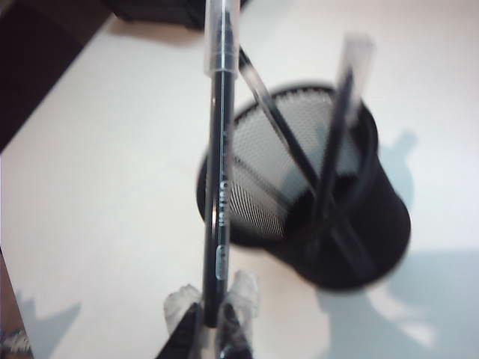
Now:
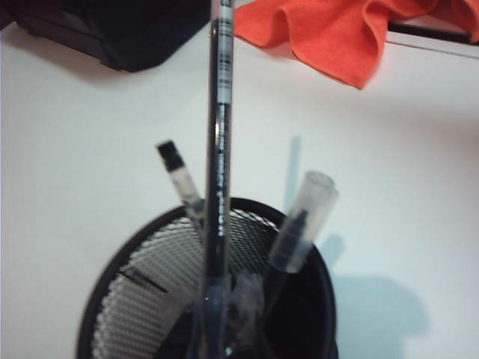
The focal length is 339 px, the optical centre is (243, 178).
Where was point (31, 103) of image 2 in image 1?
[138, 75]
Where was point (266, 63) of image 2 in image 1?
out of view
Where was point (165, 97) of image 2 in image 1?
[243, 41]
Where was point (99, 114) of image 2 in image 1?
[191, 70]
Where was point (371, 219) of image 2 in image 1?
[449, 98]
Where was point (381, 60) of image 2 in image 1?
out of view
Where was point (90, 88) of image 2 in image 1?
[181, 51]
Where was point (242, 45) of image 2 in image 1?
out of view
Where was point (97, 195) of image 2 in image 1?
[199, 132]
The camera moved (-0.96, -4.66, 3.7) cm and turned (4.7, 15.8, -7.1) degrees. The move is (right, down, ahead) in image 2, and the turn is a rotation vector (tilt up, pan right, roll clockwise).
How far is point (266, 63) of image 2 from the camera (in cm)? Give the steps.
Match in image 1: out of view, so can't triangulate
Depth by eye ≈ 34.5 cm
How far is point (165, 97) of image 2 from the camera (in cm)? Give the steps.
Match in image 1: (243, 41)
Lens distortion: small
Corrected for the turn = (243, 41) rotated by (-4.7, -15.8, 7.1) degrees = (164, 64)
Shift in y = 64 - 97 = -33 px
Pixels from centre = 64 - 178 = -114 px
Depth = (focal length · move down - pixels from centre · move ahead) / shift = (339 · (-4.66) - (-114) · 3.7) / (-33) = (-1579.74 - (-421.8)) / (-33) = -1157.94 / (-33) = 35.1 cm
